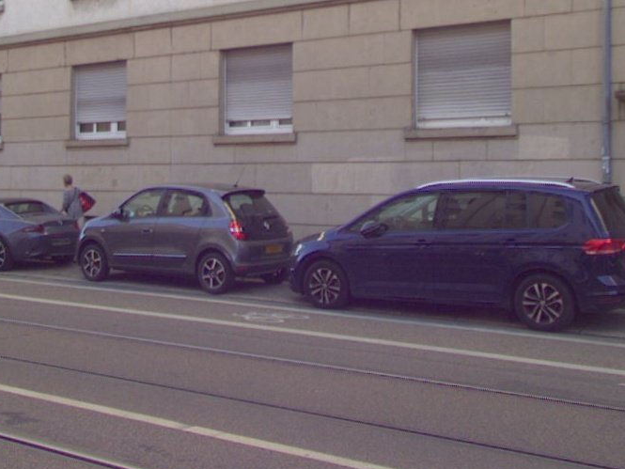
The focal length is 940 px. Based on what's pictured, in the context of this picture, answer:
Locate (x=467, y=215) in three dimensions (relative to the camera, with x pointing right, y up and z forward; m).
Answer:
(1.80, 0.23, 11.32)

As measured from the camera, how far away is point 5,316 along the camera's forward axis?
33.8 feet

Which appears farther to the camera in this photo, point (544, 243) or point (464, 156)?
point (464, 156)

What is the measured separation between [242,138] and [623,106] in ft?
22.3

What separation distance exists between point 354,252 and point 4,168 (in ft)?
40.9

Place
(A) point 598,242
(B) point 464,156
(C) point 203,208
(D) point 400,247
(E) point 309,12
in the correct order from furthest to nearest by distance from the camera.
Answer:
(E) point 309,12
(B) point 464,156
(C) point 203,208
(D) point 400,247
(A) point 598,242

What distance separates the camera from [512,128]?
1484cm

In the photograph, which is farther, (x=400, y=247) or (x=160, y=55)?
(x=160, y=55)

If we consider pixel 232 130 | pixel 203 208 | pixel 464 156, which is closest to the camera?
pixel 203 208

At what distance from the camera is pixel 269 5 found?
17.1 metres

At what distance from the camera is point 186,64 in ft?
60.2

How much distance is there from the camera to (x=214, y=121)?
59.1 feet

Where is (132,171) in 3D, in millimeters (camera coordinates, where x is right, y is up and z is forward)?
(-3753, 1260, 19223)

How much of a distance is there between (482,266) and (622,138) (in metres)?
4.29

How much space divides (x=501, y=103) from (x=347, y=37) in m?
2.96

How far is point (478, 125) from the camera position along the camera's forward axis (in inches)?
608

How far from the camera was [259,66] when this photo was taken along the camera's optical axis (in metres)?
17.7

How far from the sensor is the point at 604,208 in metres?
10.7

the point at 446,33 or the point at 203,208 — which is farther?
the point at 446,33

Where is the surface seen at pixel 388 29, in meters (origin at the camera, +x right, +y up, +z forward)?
(1.27, 3.39, 15.95)

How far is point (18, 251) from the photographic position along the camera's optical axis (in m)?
15.8

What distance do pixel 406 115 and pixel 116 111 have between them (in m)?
6.97

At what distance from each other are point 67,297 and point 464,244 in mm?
5374
